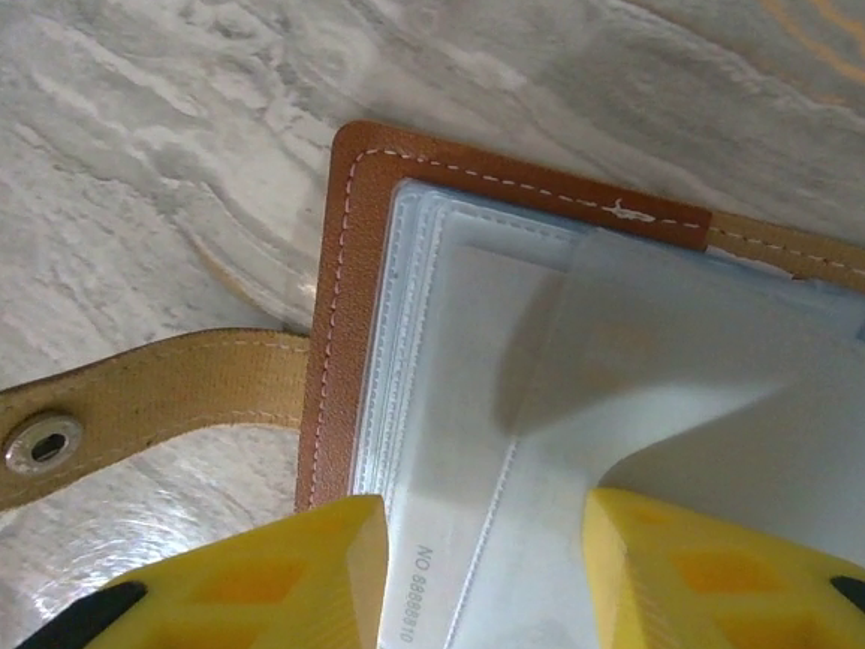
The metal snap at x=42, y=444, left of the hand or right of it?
left

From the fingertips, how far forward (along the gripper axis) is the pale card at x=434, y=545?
Looks like 1.0 cm.

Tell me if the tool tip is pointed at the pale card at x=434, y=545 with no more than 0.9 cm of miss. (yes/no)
no

